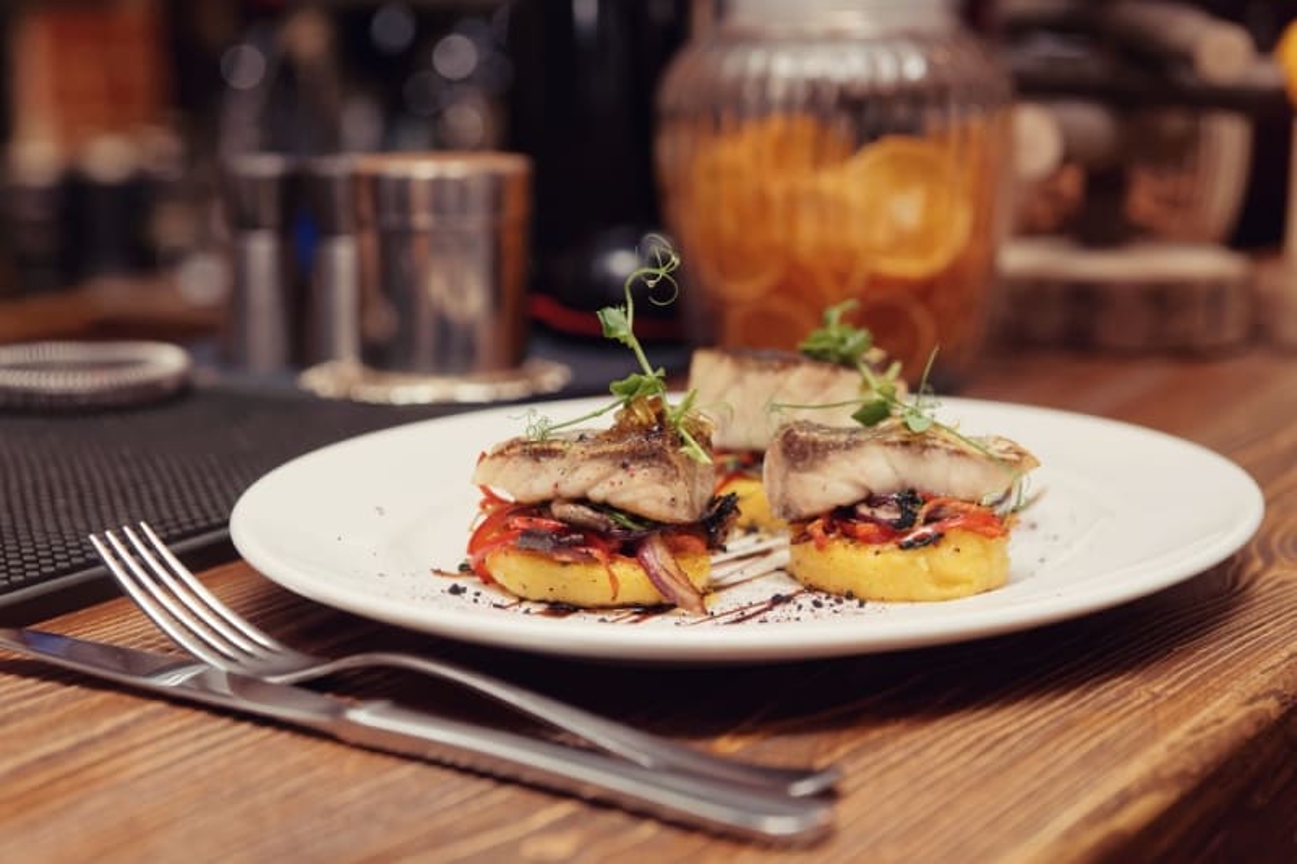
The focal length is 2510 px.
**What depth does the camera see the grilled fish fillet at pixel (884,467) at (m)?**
0.707 meters or so.

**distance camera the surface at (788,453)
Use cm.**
71.0 centimeters, roughly.

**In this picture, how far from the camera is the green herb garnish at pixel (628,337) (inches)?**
Approximately 28.4 inches.

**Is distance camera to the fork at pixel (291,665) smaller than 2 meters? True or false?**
True

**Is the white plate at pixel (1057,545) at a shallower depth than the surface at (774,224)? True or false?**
True

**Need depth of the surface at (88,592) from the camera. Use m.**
The surface at (88,592) sits about 0.705 meters away.

